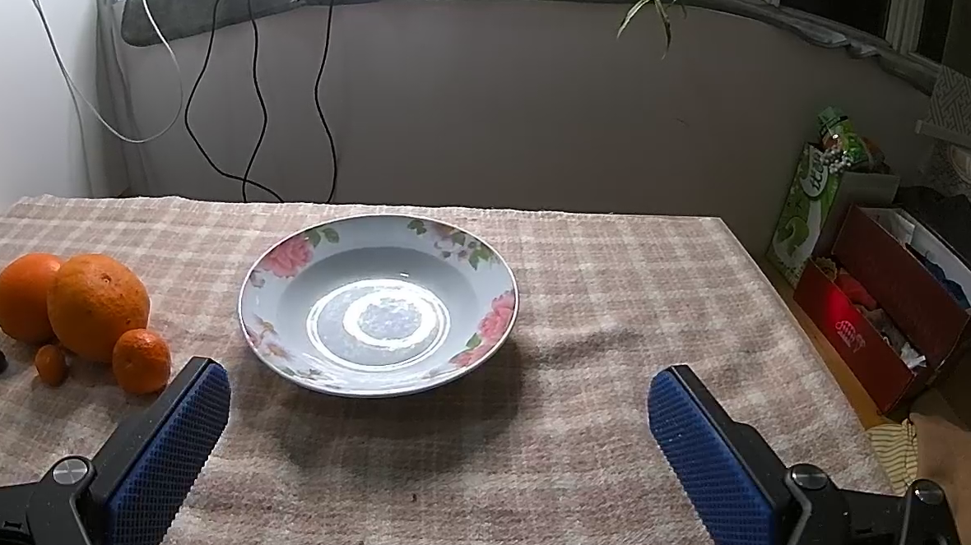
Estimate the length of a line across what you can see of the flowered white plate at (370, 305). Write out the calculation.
Actual span ~ 17.4 cm
Edges: (239, 305), (516, 305)
Span in the image = 516 - 239 = 277 px
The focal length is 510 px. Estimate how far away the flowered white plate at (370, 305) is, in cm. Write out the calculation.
Distance from the camera = focal length * actual span / span in the image = 510 * 17.4 / 277 = 32.0 cm
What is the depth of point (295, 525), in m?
0.205
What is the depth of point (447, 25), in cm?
65.5
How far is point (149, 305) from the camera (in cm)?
30.9
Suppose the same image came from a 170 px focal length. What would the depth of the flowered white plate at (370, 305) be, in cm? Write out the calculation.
Distance from the camera = focal length * actual span / span in the image = 170 * 17.4 / 277 = 10.7 cm
